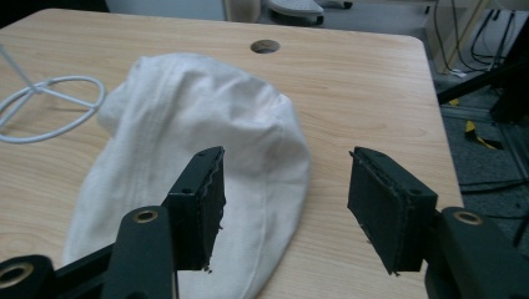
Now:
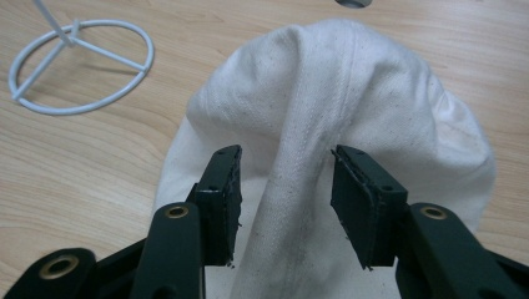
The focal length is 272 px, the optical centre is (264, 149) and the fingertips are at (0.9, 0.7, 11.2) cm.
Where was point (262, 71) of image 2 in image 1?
[129, 84]
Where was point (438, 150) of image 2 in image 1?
[233, 120]
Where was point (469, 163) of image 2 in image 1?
[258, 128]
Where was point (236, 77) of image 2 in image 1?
[120, 92]
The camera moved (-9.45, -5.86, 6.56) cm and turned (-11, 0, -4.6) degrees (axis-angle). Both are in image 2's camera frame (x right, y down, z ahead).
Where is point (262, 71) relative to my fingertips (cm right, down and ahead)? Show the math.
In image 1: (129, 84)
Lens distortion: small
With the camera's turn undone = (129, 84) rotated by (11, 0, 4.6) degrees = (127, 14)
Shift in x = 127 − 262 = -135 px
Pixels from centre = 127 − 264 = -137 px
Depth = (focal length × move right − pixels from centre × move ahead) / shift = (272 × (-9.45) − (-137) × 6.56) / (-135) = (-2570.4 − (-898.72)) / (-135) = -1671.68 / (-135) = 12.4 cm
Right of the camera = (x − centre x) × depth / focal length = (262 − 264) × 12.4 / 272 = -0.1 cm
Down from the camera = (y − centre y) × depth / focal length = (71 − 149) × 12.4 / 272 = -3.6 cm
Offset = (right, down, depth) − fingertips = (-0.1, -3.6, 12.4) − (0.9, 0.7, 11.2) = (-1.0, -4.3, 1.2) cm
If I closed now, would that point be between the fingertips? no
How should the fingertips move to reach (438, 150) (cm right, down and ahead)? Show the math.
In image 1: (233, 120)
Lens distortion: small
With the camera's turn undone = (233, 120) rotated by (11, 0, 4.6) degrees = (236, 63)
Shift in x = 236 − 438 = -202 px
Pixels from centre = 236 − 264 = -28 px
Depth = (focal length × move right − pixels from centre × move ahead) / shift = (272 × (-9.45) − (-28) × 6.56) / (-202) = (-2570.4 − (-183.68)) / (-202) = -2386.72 / (-202) = 11.8 cm
Right of the camera = (x − centre x) × depth / focal length = (438 − 264) × 11.8 / 272 = 7.5 cm
Down from the camera = (y − centre y) × depth / focal length = (150 − 149) × 11.8 / 272 = 0.0 cm
Offset = (right, down, depth) − fingertips = (7.5, 0.0, 11.8) − (0.9, 0.7, 11.2) = (6.6, -0.7, 0.6) cm
If I closed now, would that point be between the fingertips? no
